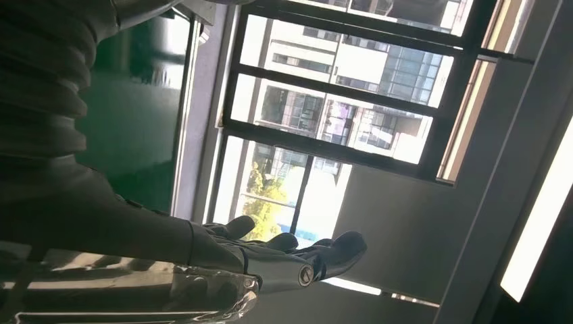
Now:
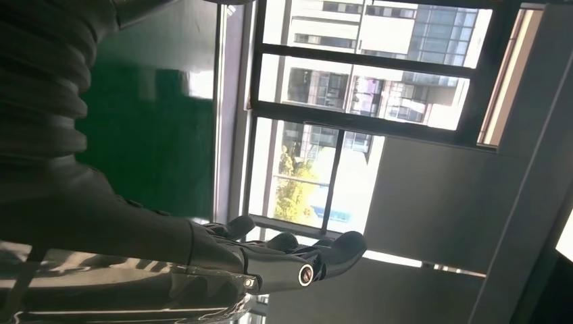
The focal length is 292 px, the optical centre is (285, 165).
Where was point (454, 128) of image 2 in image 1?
[416, 162]
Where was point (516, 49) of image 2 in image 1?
[474, 92]
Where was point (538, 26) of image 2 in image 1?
[492, 77]
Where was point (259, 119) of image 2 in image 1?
[229, 137]
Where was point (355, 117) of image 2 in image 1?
[326, 143]
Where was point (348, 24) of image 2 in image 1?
[325, 53]
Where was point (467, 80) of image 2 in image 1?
[431, 118]
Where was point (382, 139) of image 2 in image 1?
[350, 165]
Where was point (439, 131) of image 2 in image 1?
[403, 164]
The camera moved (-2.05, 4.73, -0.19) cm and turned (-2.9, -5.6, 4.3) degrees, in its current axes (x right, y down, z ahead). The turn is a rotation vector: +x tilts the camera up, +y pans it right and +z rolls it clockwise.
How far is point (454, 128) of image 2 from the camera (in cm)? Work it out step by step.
Same point in image 1: (416, 162)
Lens distortion: small
Without the rotation = (416, 162) rotated by (2.9, 5.6, -4.3) degrees = (451, 135)
Disparity in y = 135 − 128 = 7 px, too small to triangulate
Depth by eye ≈ 229.3 cm
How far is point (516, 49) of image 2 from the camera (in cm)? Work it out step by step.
Same point in image 1: (474, 92)
Lens distortion: small
Without the rotation = (474, 92) rotated by (2.9, 5.6, -4.3) degrees = (514, 54)
Disparity in y = 54 − 49 = 5 px, too small to triangulate
Depth by eye ≈ 207.9 cm
